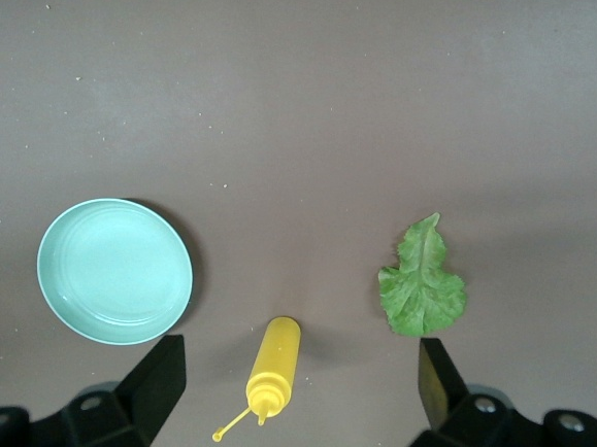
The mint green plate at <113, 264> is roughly 196 mm across.
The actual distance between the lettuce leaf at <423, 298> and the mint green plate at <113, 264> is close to 416 mm.
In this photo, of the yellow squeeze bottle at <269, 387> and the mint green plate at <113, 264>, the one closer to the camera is the yellow squeeze bottle.
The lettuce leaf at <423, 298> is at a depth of 536 mm.
